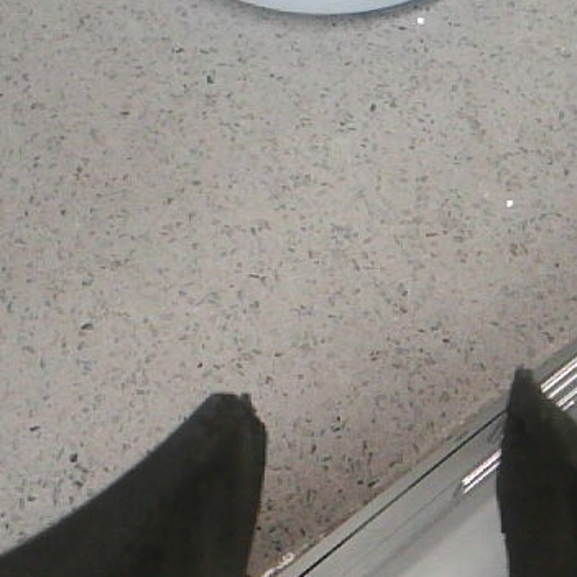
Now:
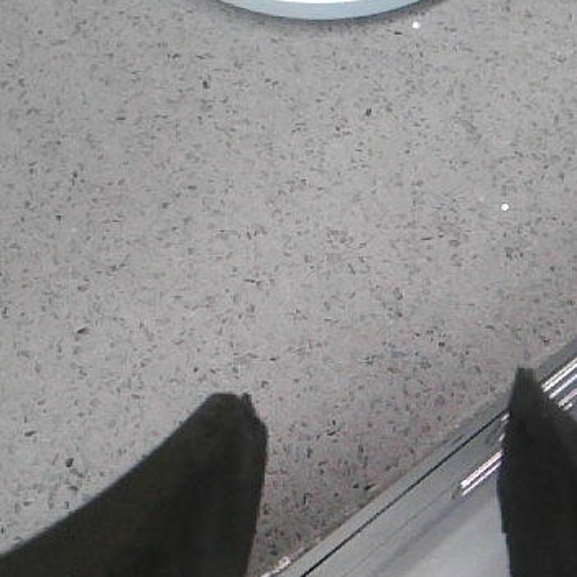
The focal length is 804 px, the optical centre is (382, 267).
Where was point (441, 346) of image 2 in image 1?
[445, 342]
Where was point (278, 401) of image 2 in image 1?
[282, 397]
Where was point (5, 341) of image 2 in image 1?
[10, 335]
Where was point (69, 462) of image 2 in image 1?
[74, 458]
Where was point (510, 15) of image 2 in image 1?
[514, 10]
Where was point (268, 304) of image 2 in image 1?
[273, 300]
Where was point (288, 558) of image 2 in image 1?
[292, 554]
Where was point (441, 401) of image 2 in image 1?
[445, 398]
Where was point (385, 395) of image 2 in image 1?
[389, 391]
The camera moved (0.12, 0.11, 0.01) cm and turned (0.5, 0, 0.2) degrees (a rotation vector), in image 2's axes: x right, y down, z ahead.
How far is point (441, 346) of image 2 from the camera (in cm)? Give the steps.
Same point in image 1: (445, 342)
Lens distortion: small
Corrected for the turn = (445, 342) rotated by (-0.5, 0, -0.2) degrees = (445, 349)
Parallax in x = 445 - 441 = 4 px, too small to triangulate
Estimated depth: about 26.2 cm
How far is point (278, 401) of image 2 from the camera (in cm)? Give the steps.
Same point in image 1: (282, 397)
Lens distortion: small
Corrected for the turn = (282, 397) rotated by (-0.5, 0, -0.2) degrees = (282, 405)
Parallax in x = 282 - 278 = 4 px, too small to triangulate
Estimated depth: about 25.3 cm
